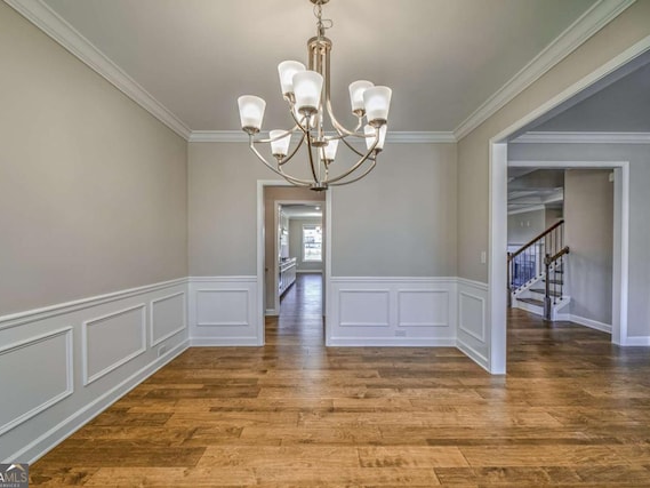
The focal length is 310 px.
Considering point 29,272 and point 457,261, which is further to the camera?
point 457,261

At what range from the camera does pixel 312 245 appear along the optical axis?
1427cm

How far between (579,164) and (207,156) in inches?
182

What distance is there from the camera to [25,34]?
1.71 m

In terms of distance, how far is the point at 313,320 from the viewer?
5.25 meters

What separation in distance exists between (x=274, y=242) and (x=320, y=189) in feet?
12.2

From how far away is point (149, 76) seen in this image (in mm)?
2498

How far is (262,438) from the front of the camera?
201 cm

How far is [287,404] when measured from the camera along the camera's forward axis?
245cm

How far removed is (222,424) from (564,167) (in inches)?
184

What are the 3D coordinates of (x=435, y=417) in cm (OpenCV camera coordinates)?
(81, 127, 226)

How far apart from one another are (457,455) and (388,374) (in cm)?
119

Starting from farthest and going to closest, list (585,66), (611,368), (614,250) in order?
(614,250)
(611,368)
(585,66)

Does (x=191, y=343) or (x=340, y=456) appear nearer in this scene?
(x=340, y=456)

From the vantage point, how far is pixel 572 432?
209cm

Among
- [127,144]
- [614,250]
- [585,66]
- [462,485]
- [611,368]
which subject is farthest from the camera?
[614,250]

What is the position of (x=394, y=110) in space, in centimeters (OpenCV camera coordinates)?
(72, -138, 317)

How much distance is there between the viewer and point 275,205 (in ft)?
18.4

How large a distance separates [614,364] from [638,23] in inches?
130

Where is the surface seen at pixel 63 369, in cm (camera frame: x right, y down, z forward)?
(-170, 82, 197)

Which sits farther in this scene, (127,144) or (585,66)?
(127,144)

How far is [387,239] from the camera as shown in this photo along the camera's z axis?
3.89m

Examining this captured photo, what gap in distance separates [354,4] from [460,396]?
295cm
